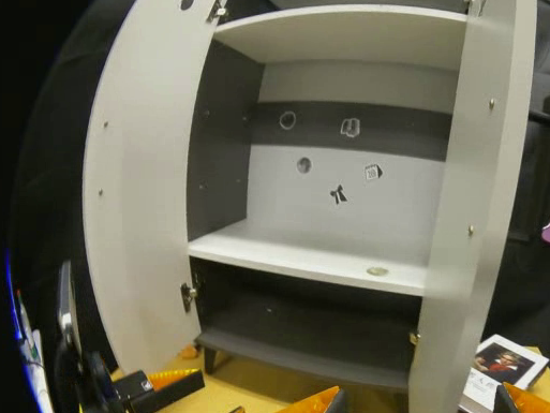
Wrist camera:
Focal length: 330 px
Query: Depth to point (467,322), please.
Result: ~6.9in
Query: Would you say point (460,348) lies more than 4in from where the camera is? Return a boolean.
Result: true
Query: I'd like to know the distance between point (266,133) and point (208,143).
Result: ~6.9in
